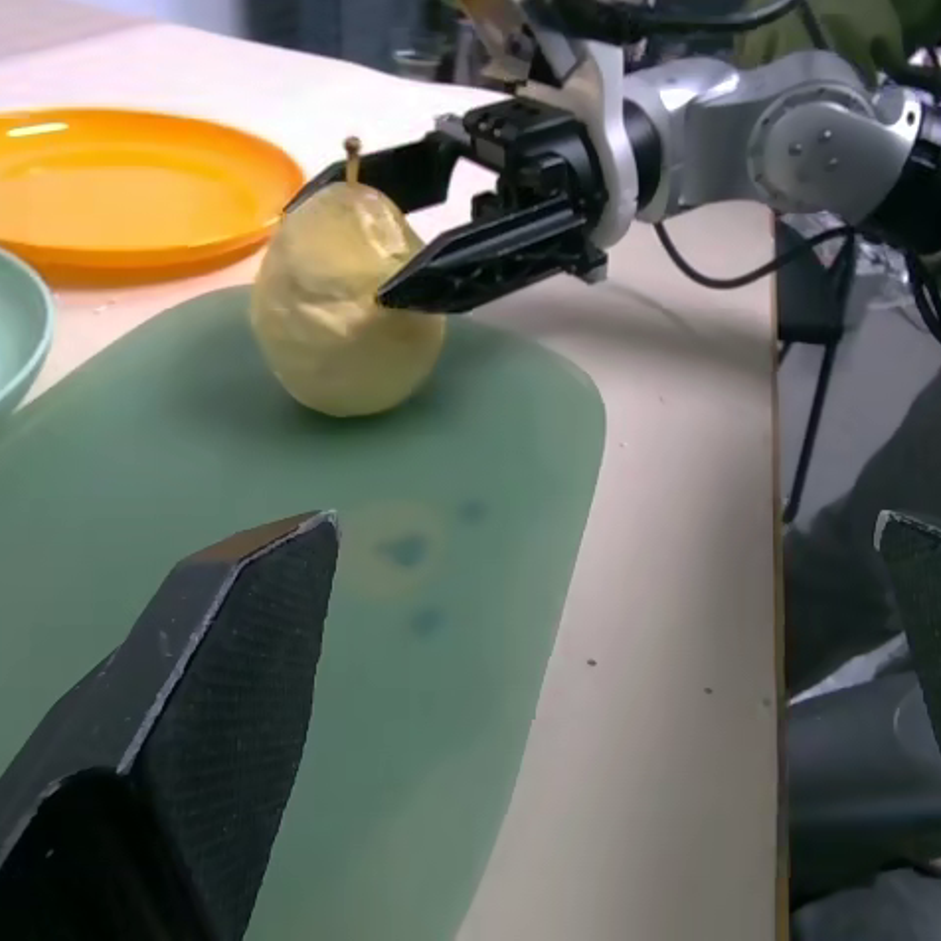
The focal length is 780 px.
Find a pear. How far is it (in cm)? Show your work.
Position in the image: (348, 356)
Edge pixels: (287, 213), (405, 398)
Apparent size = √((405 − 287)² + (398 − 213)²) = 219 px
Real size ≈ 8.1 cm
Depth = focal length × real size / apparent size = 780 × 8.1 / 219 = 28.8 cm
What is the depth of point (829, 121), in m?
0.310
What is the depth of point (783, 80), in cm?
31.6
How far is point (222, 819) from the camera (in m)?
0.068
